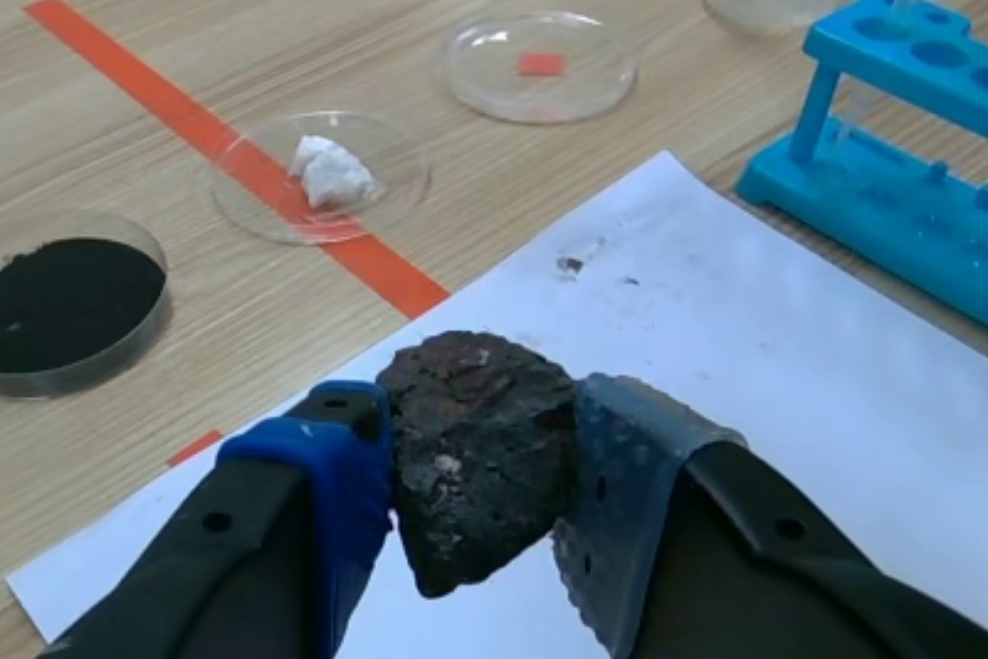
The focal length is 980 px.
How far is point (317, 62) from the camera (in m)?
0.469
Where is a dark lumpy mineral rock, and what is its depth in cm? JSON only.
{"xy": [485, 408], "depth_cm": 14.4}
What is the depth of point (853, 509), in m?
0.294
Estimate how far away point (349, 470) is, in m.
0.124
